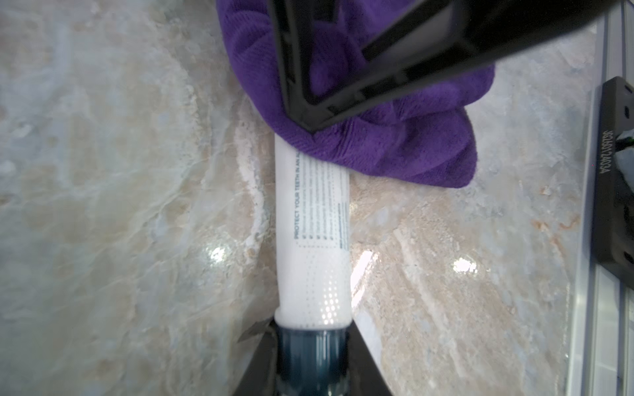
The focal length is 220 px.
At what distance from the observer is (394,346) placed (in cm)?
10.9

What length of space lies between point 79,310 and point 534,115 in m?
0.313

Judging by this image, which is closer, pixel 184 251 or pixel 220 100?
pixel 184 251

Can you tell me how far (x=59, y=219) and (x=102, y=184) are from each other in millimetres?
18

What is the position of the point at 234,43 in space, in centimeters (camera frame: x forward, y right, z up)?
(9.4, -3.4, 6.1)

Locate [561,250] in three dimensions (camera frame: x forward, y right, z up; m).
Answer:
(0.157, 0.176, -0.035)

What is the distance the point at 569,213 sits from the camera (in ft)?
0.554

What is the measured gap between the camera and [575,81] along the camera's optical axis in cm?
21.8

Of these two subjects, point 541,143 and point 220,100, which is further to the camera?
point 541,143

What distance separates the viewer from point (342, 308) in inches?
3.24

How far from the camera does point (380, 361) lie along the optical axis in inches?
4.17

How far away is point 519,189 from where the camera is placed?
161mm

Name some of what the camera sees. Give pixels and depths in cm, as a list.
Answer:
- white toothpaste tube (313, 240): 8.8 cm

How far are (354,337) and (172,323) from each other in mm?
72

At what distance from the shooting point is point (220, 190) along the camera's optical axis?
105 millimetres

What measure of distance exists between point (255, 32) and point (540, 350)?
22.3 cm

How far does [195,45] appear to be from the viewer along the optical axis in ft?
0.392

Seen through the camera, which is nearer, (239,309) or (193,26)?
(239,309)
